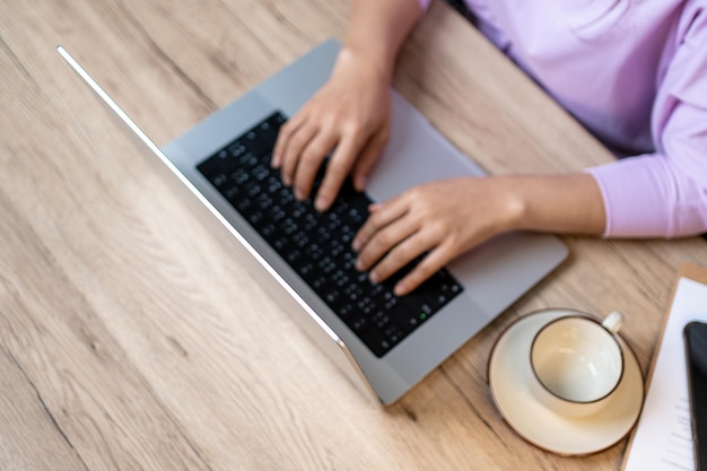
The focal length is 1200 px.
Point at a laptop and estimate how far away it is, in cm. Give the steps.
Pixel: (324, 238)
Edge pixels: (58, 49), (478, 329)
Size in pixels = √((478 − 58)² + (329 − 49)²) = 505 px
Actual size ≈ 47.3 cm
Depth = focal length × actual size / size in pixels = 1200 × 47.3 / 505 = 112.4 cm
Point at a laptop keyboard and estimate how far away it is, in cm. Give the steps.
Pixel: (322, 241)
Edge pixels: (223, 148), (415, 329)
Size in pixels = √((415 − 223)² + (329 − 148)²) = 264 px
Actual size ≈ 24.9 cm
Depth = focal length × actual size / size in pixels = 1200 × 24.9 / 264 = 113.2 cm
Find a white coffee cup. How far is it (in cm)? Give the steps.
Pixel: (576, 363)
Edge pixels: (552, 410), (613, 312)
Size in pixels = √((613 − 552)² + (410 − 312)²) = 115 px
Actual size ≈ 9.9 cm
Depth = focal length × actual size / size in pixels = 1200 × 9.9 / 115 = 103.3 cm
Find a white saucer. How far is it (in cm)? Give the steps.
Pixel: (548, 419)
Edge pixels: (489, 360), (627, 433)
Size in pixels = √((627 − 489)² + (433 − 360)²) = 156 px
Actual size ≈ 13.4 cm
Depth = focal length × actual size / size in pixels = 1200 × 13.4 / 156 = 103.1 cm
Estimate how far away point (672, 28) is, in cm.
113.5
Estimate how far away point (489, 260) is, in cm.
112.5
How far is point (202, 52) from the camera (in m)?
1.23
